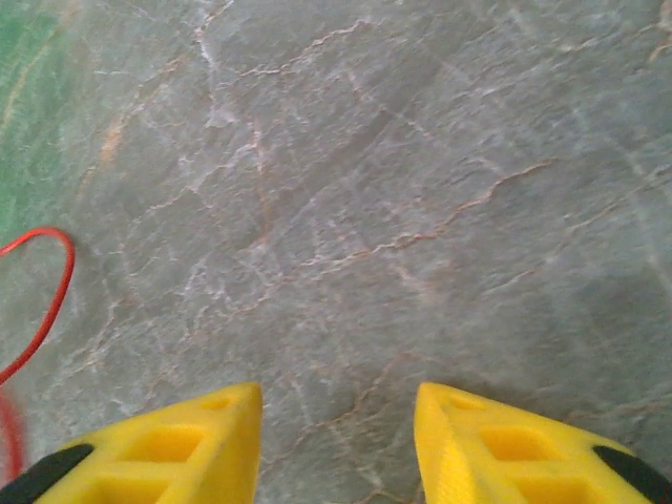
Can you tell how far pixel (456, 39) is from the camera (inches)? 4.2
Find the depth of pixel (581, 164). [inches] 3.4
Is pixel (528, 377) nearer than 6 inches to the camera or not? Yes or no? Yes.
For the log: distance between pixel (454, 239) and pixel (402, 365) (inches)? 1.3
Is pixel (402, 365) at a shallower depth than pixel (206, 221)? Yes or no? Yes.
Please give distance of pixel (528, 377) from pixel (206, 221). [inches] 4.2
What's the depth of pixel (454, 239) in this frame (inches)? 3.9
